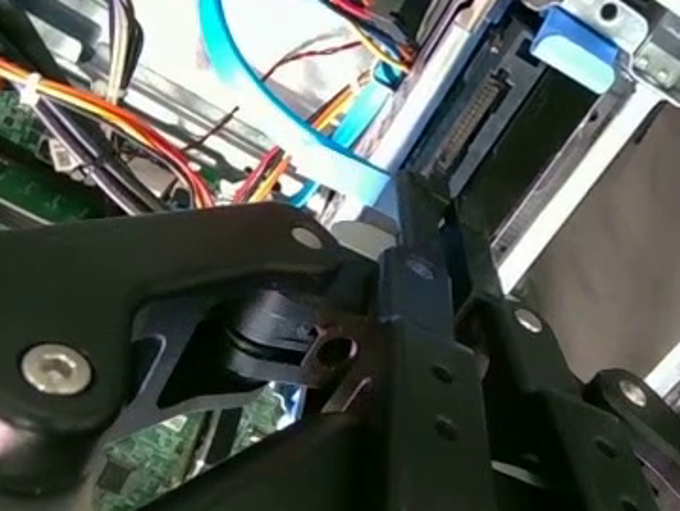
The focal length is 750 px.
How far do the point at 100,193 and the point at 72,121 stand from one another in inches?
3.14

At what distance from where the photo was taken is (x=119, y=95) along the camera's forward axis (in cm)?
25.6

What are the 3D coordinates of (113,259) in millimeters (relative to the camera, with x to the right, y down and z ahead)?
(-27, 0, 91)

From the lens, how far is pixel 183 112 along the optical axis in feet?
1.07

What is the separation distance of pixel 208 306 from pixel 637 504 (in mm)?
58

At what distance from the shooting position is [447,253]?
14.1cm

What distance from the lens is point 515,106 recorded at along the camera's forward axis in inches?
6.16

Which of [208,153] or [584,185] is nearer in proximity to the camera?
[584,185]

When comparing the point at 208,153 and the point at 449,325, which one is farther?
the point at 208,153

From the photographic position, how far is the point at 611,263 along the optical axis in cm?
26.3

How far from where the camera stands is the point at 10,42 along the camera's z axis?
0.722 ft

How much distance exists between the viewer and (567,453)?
0.09m

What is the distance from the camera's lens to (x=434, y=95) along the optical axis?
0.16m

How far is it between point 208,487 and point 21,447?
0.057ft

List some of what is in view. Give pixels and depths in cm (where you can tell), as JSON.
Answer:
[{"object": "blue data cable", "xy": [270, 89]}, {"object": "disk", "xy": [475, 110], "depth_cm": 15.8}]

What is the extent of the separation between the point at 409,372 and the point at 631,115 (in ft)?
0.31

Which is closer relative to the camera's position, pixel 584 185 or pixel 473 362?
pixel 473 362

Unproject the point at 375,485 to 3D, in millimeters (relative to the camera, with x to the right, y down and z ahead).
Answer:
(4, 23, 75)
